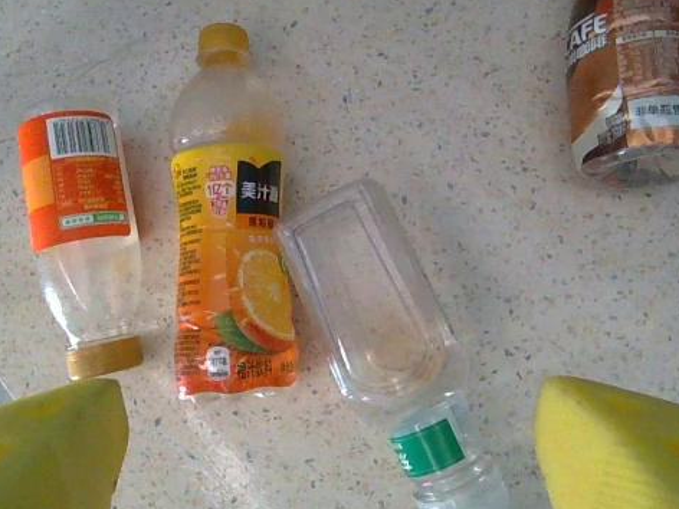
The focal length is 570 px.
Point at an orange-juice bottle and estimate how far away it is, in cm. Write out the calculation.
Location: (232, 278)
Edges: (175, 211), (280, 209)
Size in pixels = √((280 - 175)² + (211 - 209)²) = 105 px
Real size ≈ 5.4 cm
Distance = focal length × real size / size in pixels = 570 × 5.4 / 105 = 29.3 cm
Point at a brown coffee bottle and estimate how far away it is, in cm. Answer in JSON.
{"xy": [635, 62], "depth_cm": 24.8}
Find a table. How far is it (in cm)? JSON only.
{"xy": [333, 414], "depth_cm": 30.2}
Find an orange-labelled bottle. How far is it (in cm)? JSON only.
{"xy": [74, 213], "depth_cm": 30.4}
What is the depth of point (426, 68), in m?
0.333
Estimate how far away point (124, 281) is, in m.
0.327
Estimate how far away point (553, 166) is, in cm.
30.3
